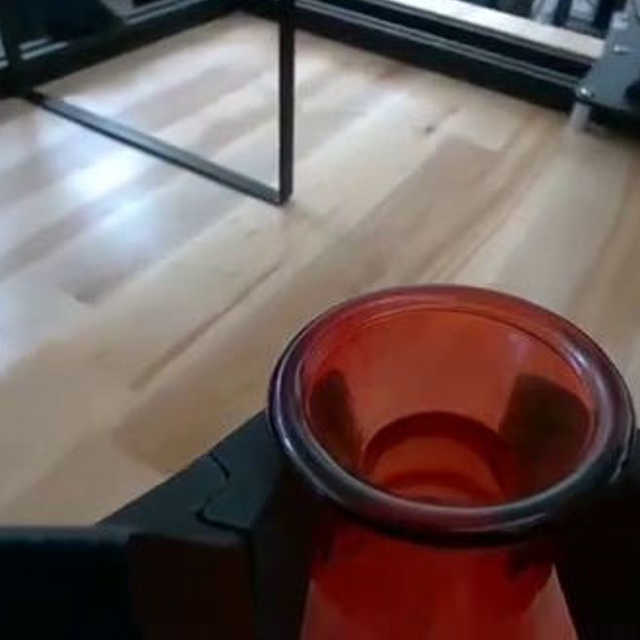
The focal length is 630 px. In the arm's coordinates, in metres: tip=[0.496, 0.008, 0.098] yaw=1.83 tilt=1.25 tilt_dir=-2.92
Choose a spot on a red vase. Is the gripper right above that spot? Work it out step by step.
Red vase: pixel (454, 408)
Going straight down, the gripper lands at: (436, 406)
Offset right in the image ≈ 0.001 m
Offset up in the image ≈ -0.009 m
Image right, in the arm's axes = (cos(yaw), sin(yaw)) = (cos(1.83), sin(1.83)) = (-0.256, 0.967)
Image up, in the arm's axes = (-sin(yaw), cos(yaw)) = (-0.967, -0.256)
Move = offset right · image right + offset up · image up = 0.001 · (-0.256, 0.967) + (-0.009) · (-0.967, -0.256) = (0.008, 0.003) m
New position = tip + move = (0.496, 0.008) + (0.008, 0.003) = (0.504, 0.011) m
Length of the move = √(0.008² + 0.003²) = 0.009 m
Lined up (within 0.02 m)? 0.009 < 0.02, so yes
